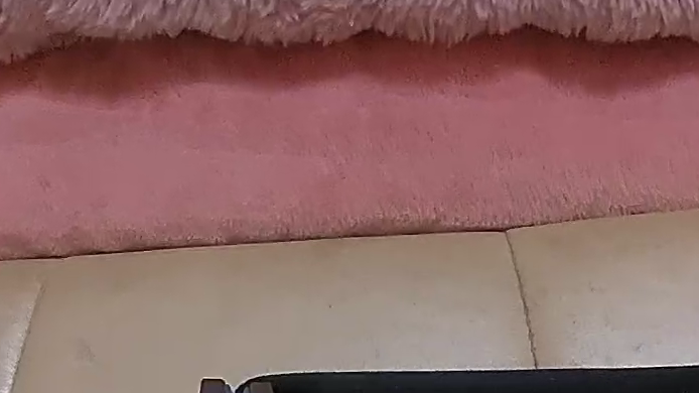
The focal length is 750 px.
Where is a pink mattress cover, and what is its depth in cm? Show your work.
Location: (170, 140)
Edge pixels: (362, 38), (381, 234)
Apparent size = √((381 − 362)² + (234 − 38)²) = 197 px
Real size ≈ 8.8 cm
Distance from the camera = focal length × real size / apparent size = 750 × 8.8 / 197 = 33.5 cm
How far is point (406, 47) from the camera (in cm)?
32.2
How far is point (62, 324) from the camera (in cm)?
30.3
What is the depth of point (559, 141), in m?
0.30
